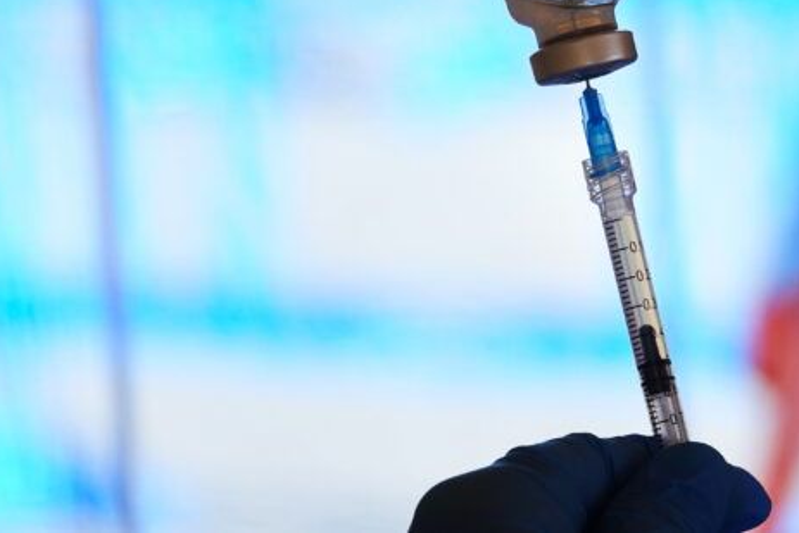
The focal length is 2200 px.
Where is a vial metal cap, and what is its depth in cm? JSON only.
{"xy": [582, 57], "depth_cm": 40.8}
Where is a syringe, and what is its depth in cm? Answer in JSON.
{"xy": [632, 269], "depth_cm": 42.9}
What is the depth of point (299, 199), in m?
0.585
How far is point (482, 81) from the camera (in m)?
0.573
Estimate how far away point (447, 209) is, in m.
0.577
